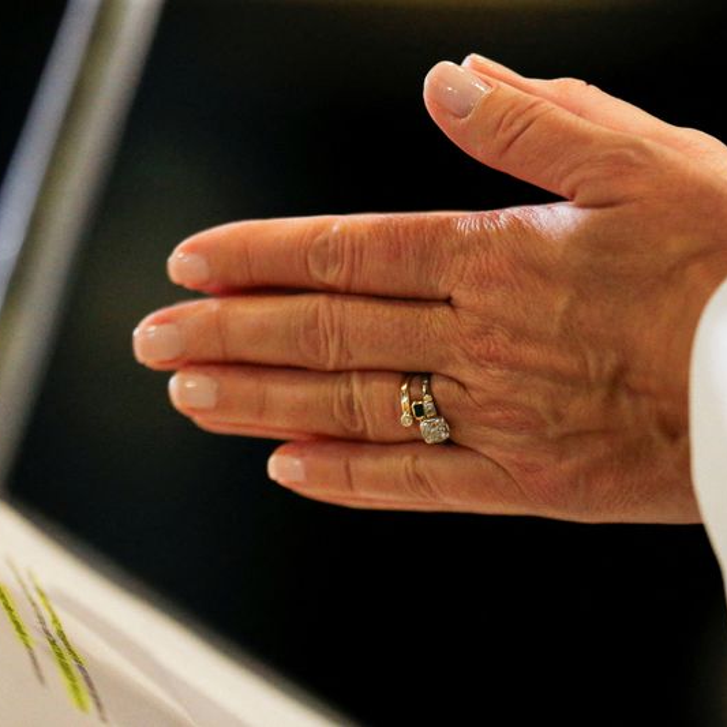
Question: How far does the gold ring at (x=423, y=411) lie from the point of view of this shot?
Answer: 434 mm

